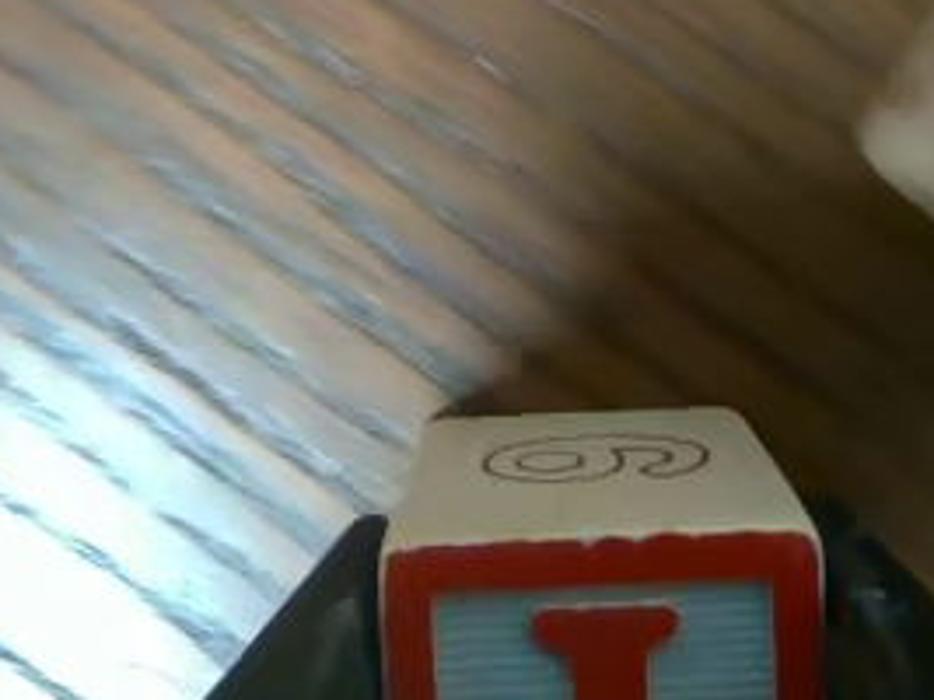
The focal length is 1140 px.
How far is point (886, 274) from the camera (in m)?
0.105
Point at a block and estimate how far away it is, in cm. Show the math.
Pixel: (603, 575)
Edges: (383, 616), (820, 616)
Apparent size = 820 − 383 = 437 px
True size ≈ 2.9 cm
Distance = focal length × true size / apparent size = 1140 × 2.9 / 437 = 7.6 cm
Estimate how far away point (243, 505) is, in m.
0.105
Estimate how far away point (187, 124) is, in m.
0.102
